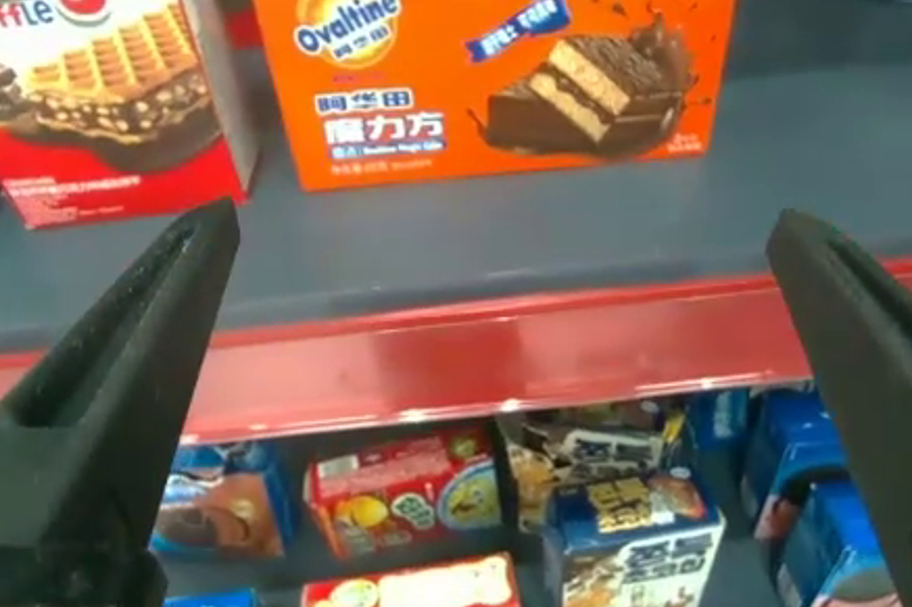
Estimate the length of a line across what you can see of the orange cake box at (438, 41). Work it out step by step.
True size ≈ 17.1 cm
Endpoints: (267, 58), (730, 14)
Size in the image = √((730 − 267)² + (58 − 14)²) = 465 px
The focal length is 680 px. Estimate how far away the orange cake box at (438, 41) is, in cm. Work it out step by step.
Distance = focal length × true size ÷ size in the image = 680 × 17.1 ÷ 465 = 25.0 cm
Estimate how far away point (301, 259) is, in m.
0.255
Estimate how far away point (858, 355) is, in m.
0.098
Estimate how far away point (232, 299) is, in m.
0.242
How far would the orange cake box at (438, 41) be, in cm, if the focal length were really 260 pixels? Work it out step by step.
Distance = focal length × true size ÷ size in the image = 260 × 17.1 ÷ 465 = 9.6 cm
